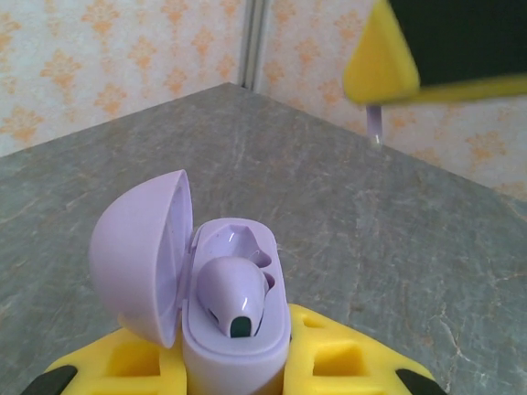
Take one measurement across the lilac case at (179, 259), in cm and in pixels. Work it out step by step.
Real size ≈ 4.5 cm
Edge pixels: (122, 195), (282, 374)
Apparent size = √((282 − 122)² + (374 − 195)²) = 240 px
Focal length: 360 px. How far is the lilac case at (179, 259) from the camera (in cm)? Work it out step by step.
Depth = focal length × real size ÷ apparent size = 360 × 4.5 ÷ 240 = 6.8 cm
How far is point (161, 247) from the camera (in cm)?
6.7
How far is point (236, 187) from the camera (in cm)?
48.4
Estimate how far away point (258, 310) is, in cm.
6.2
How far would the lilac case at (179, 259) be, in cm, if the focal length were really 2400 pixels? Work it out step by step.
Depth = focal length × real size ÷ apparent size = 2400 × 4.5 ÷ 240 = 45.0 cm
